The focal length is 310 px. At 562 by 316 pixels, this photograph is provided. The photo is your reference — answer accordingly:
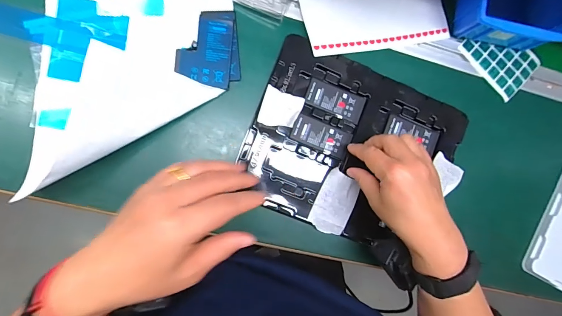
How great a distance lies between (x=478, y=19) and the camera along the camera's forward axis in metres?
0.40

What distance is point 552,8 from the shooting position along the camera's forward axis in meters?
0.42

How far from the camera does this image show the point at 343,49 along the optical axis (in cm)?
40.9

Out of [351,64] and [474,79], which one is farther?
[474,79]

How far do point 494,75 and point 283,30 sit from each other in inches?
12.20

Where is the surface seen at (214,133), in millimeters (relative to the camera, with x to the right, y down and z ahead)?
(-84, -31, 396)

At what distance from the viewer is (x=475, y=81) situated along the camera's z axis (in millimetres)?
455

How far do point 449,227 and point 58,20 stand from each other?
49.5cm

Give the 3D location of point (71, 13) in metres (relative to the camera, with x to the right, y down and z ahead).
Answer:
(-0.248, -0.171, 0.370)

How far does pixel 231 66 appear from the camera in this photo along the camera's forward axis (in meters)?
0.39

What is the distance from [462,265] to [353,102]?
225 mm

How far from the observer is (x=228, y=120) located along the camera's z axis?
0.40 metres

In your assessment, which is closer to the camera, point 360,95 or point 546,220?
point 360,95

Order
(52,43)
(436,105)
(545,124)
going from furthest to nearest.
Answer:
(545,124), (436,105), (52,43)

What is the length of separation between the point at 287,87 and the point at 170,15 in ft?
0.55

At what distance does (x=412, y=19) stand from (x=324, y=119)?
0.20m

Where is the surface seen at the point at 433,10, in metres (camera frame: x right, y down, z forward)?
(0.218, -0.211, 0.448)

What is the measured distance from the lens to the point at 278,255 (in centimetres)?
48.9

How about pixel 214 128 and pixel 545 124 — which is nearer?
pixel 214 128

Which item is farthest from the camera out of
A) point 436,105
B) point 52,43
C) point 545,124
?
point 545,124

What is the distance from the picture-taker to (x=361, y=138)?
41.4 cm

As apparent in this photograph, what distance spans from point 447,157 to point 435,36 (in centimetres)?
17.2

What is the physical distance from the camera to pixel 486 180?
0.61m
